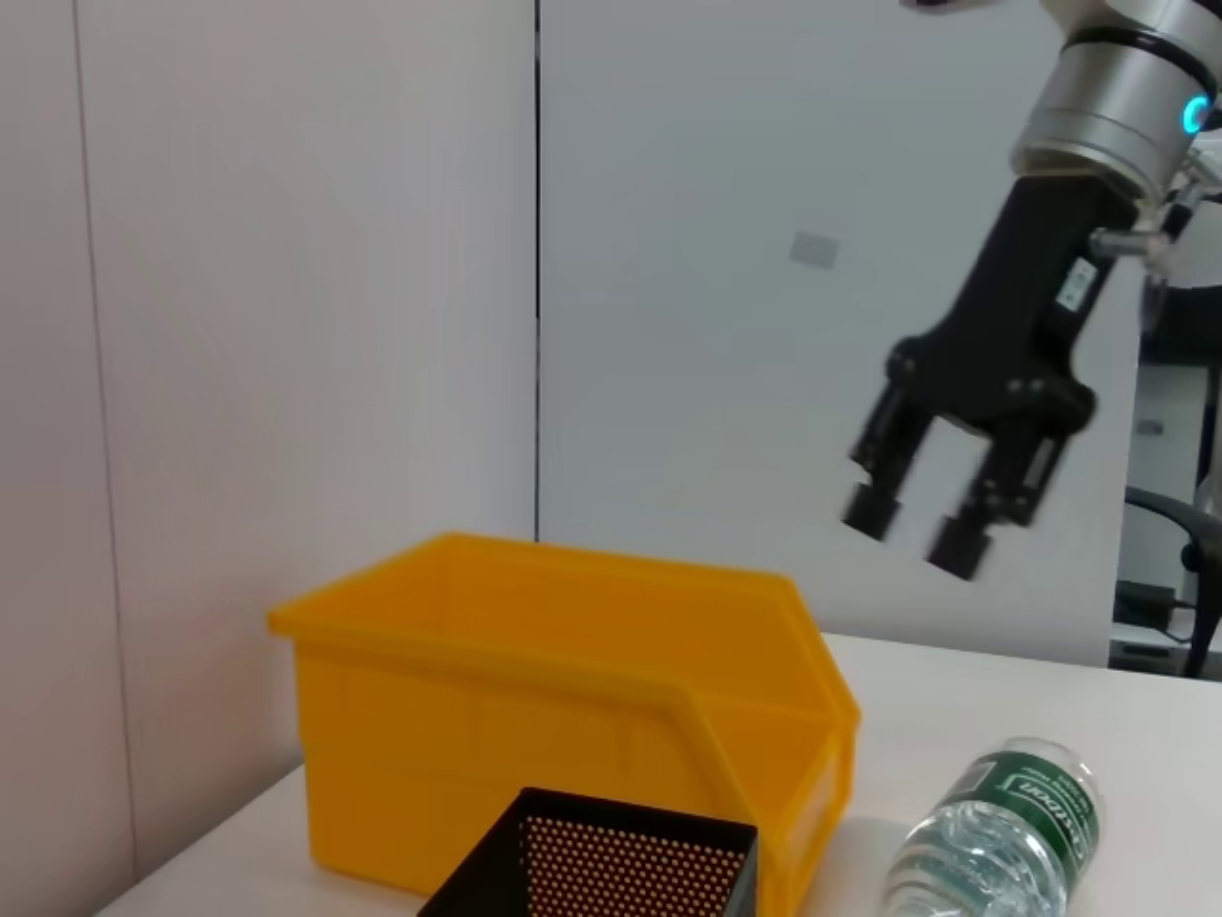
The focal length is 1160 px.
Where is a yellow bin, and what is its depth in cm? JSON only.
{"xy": [478, 669], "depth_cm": 43.8}
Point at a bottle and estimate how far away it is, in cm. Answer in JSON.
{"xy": [1007, 841], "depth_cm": 43.4}
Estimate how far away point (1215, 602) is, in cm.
133.0
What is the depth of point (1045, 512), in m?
0.767
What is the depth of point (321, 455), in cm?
62.0
